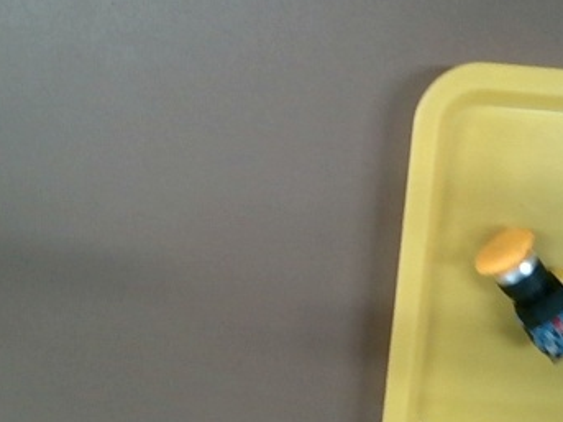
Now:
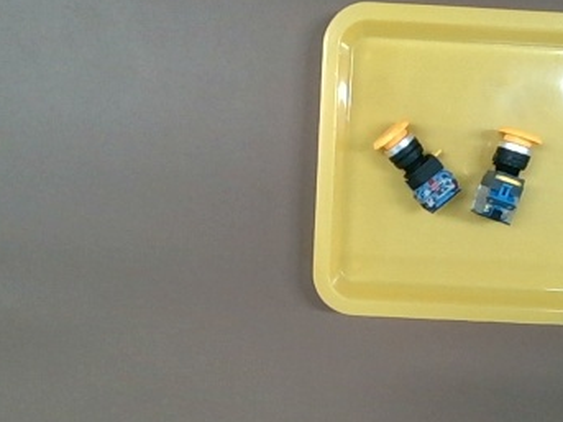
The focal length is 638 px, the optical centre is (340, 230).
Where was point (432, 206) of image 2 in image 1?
[554, 352]
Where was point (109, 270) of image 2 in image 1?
[105, 401]
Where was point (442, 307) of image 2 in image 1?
out of view
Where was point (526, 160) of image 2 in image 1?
out of view
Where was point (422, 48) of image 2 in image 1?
[554, 122]
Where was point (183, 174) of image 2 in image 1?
[205, 284]
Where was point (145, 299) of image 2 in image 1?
out of view
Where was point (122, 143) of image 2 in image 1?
[121, 239]
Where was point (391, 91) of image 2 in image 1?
[504, 181]
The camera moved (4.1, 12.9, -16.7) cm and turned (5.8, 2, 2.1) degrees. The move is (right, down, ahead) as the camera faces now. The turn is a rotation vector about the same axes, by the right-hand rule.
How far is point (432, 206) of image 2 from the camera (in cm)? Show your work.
Match in image 1: (554, 352)
Lens distortion: small
With the camera's turn undone = (554, 352) rotated by (-5.8, -2, -2.1) degrees = (540, 411)
Parallax in y = 411 - 206 = 205 px
Pixels from centre = 411 - 230 = 181 px
Depth = (focal length · move down - pixels from centre · move ahead) / parallax = (638 · 12.9 - 181 · (-16.7)) / 205 = (8230.2 - (-3022.7)) / 205 = 11252.9 / 205 = 54.9 cm
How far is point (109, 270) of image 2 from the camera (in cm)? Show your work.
Match in image 1: (105, 401)
Lens distortion: small
With the camera's turn undone = (105, 401) rotated by (-5.8, -2, -2.1) degrees = (79, 485)
Parallax in y = 485 - 270 = 215 px
Pixels from centre = 485 - 230 = 255 px
Depth = (focal length · move down - pixels from centre · move ahead) / parallax = (638 · 12.9 - 255 · (-16.7)) / 215 = (8230.2 - (-4258.5)) / 215 = 12488.7 / 215 = 58.1 cm
